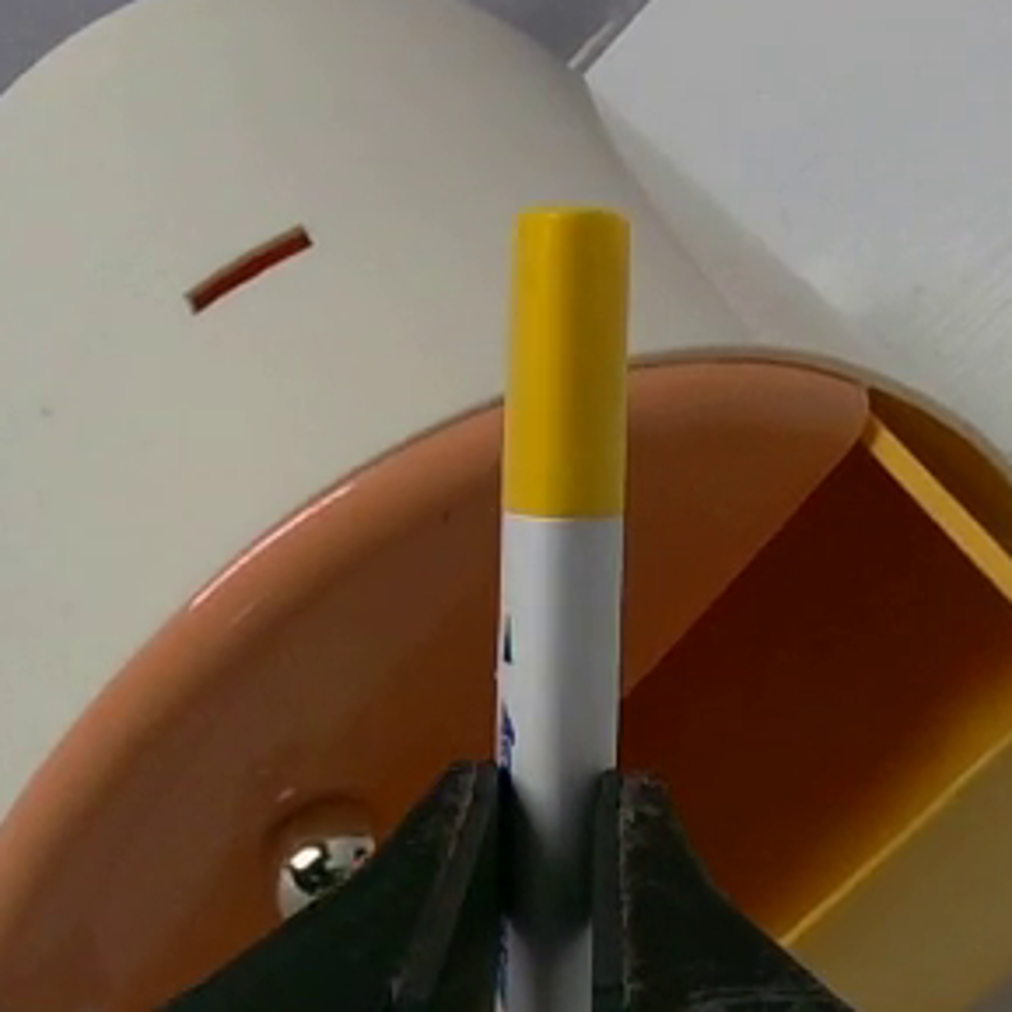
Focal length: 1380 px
Give the true size of the yellow cap @ (572, 250) along its longest axis.
3.0cm
How wide should I open the fingers to get around the yellow cap @ (572, 250)?
1.2cm
What's the distance to the yellow cap @ (572, 250) from the camera position?
13.6cm
